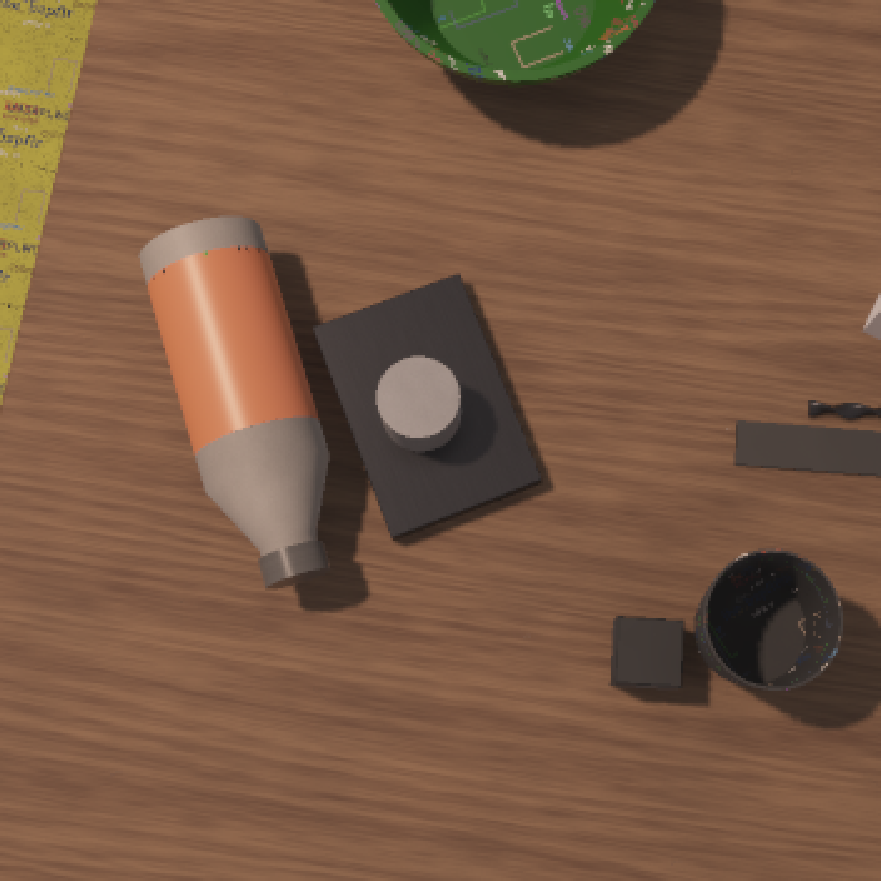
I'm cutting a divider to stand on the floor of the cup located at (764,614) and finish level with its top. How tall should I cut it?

5.6 cm.

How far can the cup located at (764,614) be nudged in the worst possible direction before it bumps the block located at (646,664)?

0.6 cm.

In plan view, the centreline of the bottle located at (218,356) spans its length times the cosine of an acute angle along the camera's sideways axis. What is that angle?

73°.

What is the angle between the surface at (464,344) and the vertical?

90°.

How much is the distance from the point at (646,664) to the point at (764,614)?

6.8 cm.

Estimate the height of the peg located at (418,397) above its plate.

3.2 cm.

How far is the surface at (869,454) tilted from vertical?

90°.

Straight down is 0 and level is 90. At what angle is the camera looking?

11°.

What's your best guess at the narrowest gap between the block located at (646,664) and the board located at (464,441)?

7.2 cm.

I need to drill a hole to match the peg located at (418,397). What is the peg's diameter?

3.7 cm.

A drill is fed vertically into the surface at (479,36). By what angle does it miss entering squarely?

0°.

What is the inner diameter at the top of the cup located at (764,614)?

5.7 cm.

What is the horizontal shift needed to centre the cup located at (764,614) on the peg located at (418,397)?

18.2 cm.

